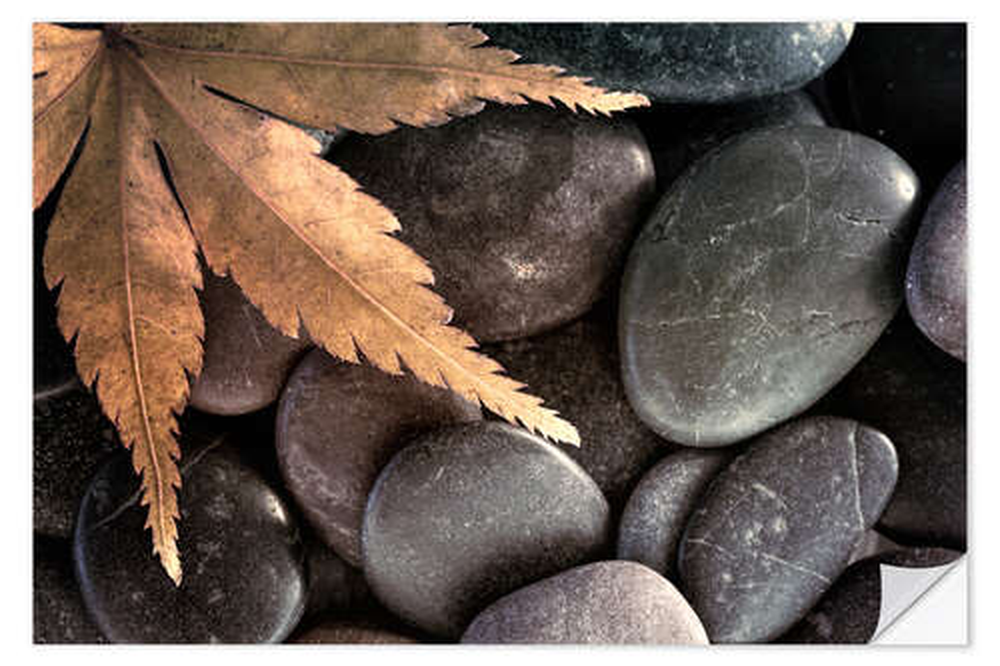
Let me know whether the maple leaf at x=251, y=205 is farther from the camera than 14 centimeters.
Yes.
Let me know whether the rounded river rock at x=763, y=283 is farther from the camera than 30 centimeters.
No.
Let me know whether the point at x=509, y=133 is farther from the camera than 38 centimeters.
No.
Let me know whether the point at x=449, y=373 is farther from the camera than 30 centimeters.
No.
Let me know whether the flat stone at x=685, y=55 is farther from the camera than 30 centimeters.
No.
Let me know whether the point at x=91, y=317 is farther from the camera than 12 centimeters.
Yes.
